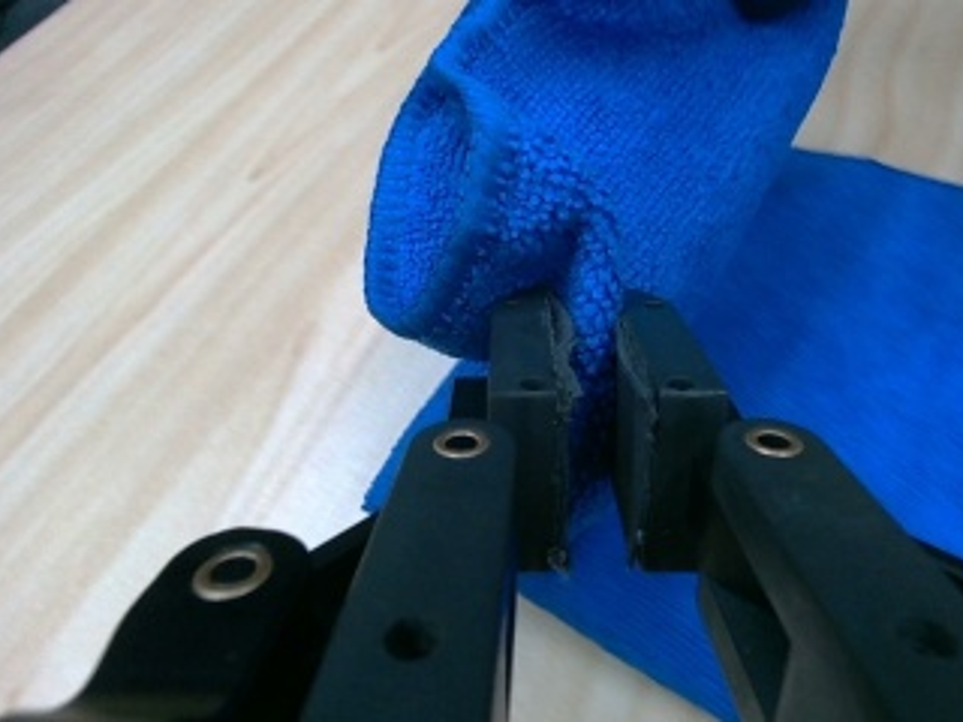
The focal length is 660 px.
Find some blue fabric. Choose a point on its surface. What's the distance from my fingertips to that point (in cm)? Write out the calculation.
Where the fingertips would meet: pixel (591, 373), depth ≈ 11.2 cm
Blue fabric: pixel (600, 112), depth ≈ 10.6 cm
Ahead = object depth − fingertip depth = 10.6 − 11.2 = -0.6 cm
Right of the fingertips ≈ 0.1 cm
Down from the fingertips ≈ -4.3 cm
Distance = √(ahead² + right² + down²) = √((-0.6)² + 0.1² + (-4.3)²) = 4.3 cm
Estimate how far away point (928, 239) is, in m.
0.178
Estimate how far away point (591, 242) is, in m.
0.103
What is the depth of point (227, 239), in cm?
22.0
